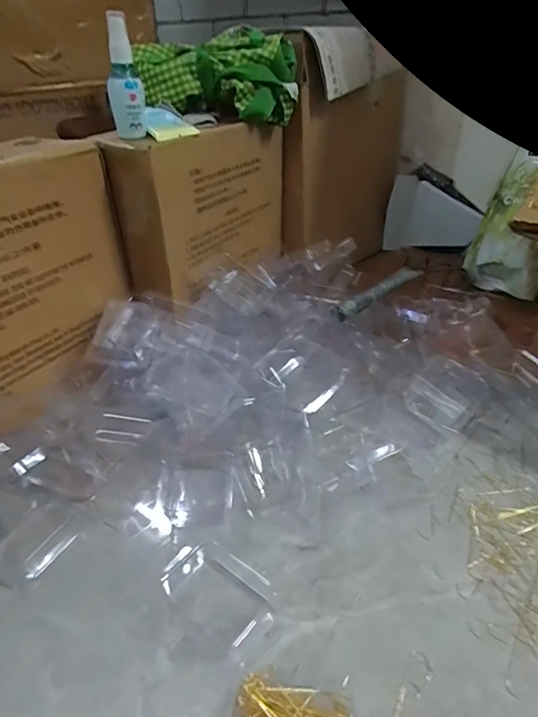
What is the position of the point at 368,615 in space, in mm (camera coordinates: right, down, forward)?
(76, 195, 365)

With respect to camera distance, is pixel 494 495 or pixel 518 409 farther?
pixel 518 409

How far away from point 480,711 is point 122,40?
26.69 inches

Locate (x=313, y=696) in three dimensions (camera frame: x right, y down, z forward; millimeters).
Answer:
(28, 217, 310)

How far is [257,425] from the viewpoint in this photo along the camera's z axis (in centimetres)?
51.5

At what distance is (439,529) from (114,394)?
36.5cm

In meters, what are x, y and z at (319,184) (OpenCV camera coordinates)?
(0.081, -0.281, 0.778)

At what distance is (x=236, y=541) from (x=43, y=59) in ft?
2.23

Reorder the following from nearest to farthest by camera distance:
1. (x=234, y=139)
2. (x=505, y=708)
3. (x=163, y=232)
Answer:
1. (x=505, y=708)
2. (x=163, y=232)
3. (x=234, y=139)

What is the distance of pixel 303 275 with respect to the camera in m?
0.74

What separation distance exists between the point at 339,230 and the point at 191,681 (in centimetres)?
71.6

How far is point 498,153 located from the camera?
35.29 inches

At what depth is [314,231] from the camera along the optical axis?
805mm

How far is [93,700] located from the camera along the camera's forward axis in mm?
323

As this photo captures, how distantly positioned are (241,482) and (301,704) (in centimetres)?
20.1

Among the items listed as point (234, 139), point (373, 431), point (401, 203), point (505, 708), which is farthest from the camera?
point (401, 203)

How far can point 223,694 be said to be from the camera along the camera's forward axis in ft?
1.06

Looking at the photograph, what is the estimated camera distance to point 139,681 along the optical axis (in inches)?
13.00

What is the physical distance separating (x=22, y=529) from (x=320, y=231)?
0.62 metres

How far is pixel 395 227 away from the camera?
999 millimetres

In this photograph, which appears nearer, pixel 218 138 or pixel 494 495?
pixel 494 495

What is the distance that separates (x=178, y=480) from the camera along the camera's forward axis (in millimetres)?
475

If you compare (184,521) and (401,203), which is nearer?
(184,521)
